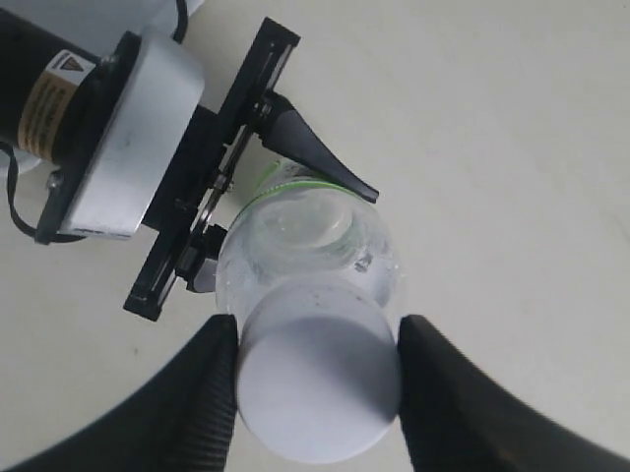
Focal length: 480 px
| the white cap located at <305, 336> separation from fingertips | 2.1cm |
